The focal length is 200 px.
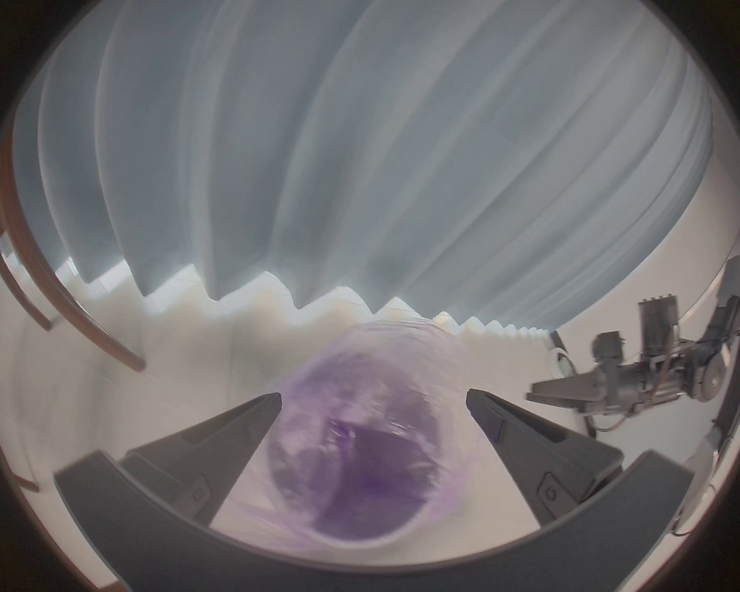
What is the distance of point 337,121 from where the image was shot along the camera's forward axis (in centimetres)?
21.9

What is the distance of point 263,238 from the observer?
14.25 inches

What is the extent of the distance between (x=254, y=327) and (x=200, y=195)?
0.30 meters

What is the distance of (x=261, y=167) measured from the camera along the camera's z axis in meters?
0.24

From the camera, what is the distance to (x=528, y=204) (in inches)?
13.74

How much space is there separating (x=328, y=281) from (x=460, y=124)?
1.340ft

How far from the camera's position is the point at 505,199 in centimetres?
36.9

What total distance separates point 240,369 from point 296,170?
38.8cm

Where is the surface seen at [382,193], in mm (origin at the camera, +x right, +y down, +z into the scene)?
(18, -180, 324)

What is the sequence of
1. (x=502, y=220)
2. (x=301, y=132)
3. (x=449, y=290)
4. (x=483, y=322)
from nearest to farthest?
(x=301, y=132)
(x=502, y=220)
(x=449, y=290)
(x=483, y=322)

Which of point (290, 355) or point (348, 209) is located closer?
point (348, 209)

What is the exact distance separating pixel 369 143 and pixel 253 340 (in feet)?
1.40

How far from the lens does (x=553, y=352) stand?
1.31 m

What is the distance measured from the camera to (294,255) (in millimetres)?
381

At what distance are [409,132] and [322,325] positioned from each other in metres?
0.45

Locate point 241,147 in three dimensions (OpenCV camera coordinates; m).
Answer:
(-0.164, -0.188, 0.186)

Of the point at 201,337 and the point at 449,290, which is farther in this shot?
the point at 449,290

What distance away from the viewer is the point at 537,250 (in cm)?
47.0

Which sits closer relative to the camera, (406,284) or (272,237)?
(272,237)

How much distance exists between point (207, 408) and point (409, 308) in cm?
62.4

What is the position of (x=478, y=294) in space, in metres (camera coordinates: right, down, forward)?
(0.369, -0.009, 0.641)

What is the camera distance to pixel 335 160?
24.2 centimetres

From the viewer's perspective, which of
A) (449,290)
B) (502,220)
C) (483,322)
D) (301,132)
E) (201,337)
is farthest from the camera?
(483,322)
